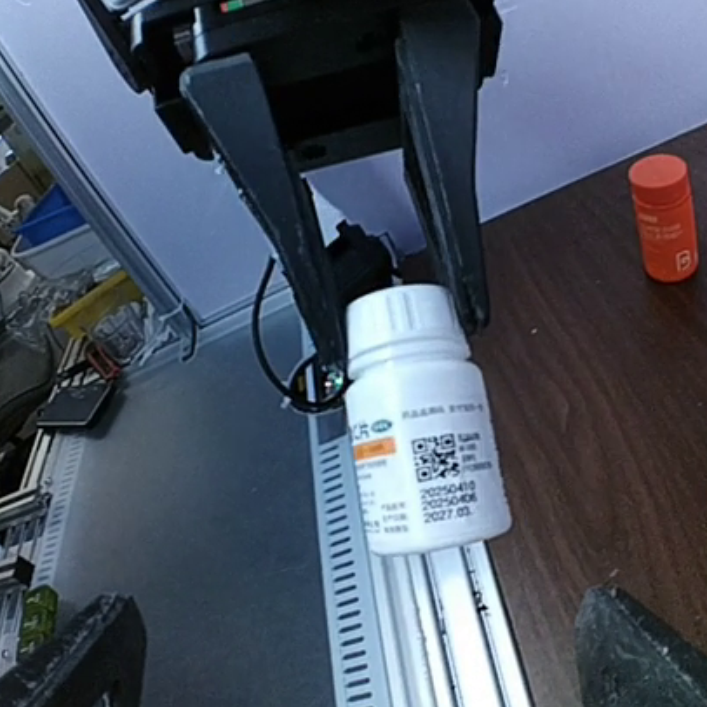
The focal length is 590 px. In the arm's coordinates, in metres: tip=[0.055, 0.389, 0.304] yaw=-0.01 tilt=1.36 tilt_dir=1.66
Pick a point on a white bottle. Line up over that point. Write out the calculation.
White bottle: pixel (418, 408)
Where the gripper would land: below the image
Error right in the image ~ 0.017 m
Error up in the image ~ 0.044 m
Image right, in the arm's axes = (cos(yaw), sin(yaw)) = (cos(-0.01), sin(-0.01)) = (1.000, -0.010)
Image up, in the arm's axes = (-sin(yaw), cos(yaw)) = (0.010, 1.000)
Move = error right * image right + error up * image up = 0.017 * (1.000, -0.010) + 0.044 * (0.010, 1.000) = (0.017, 0.044) m
Target = tip + move = (0.055, 0.389) + (0.017, 0.044) = (0.072, 0.433) m
Distance to move = sqrt(0.017**2 + 0.044**2) = 0.047 m
Lined up already (within 0.02 m)? 0.047 >= 0.02, so no
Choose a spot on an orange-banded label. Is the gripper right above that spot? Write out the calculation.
Orange-banded label: pixel (375, 450)
Where the gripper would land: below the image
Error right in the image ~ 0.005 m
Error up in the image ~ 0.039 m
Image right, in the arm's axes = (cos(yaw), sin(yaw)) = (cos(-0.01), sin(-0.01)) = (1.000, -0.010)
Image up, in the arm's axes = (-sin(yaw), cos(yaw)) = (0.010, 1.000)
Move = error right * image right + error up * image up = 0.005 * (1.000, -0.010) + 0.039 * (0.010, 1.000) = (0.005, 0.039) m
Target = tip + move = (0.055, 0.389) + (0.005, 0.039) = (0.060, 0.428) m
Distance to move = sqrt(0.005**2 + 0.039**2) = 0.039 m
Lined up (within 0.02 m)? 0.039 >= 0.02, so no
